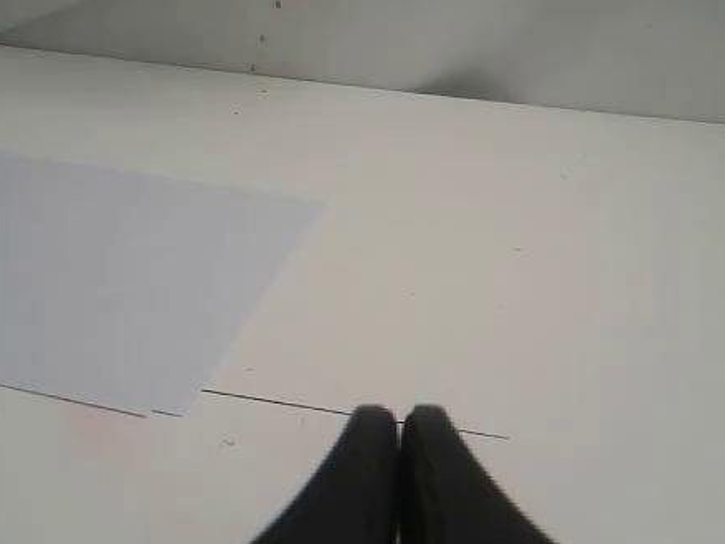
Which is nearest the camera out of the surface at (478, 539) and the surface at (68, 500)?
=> surface at (478, 539)
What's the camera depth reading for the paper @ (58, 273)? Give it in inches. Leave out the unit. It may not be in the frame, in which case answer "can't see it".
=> 18.5
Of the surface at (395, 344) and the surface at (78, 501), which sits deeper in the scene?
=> surface at (395, 344)
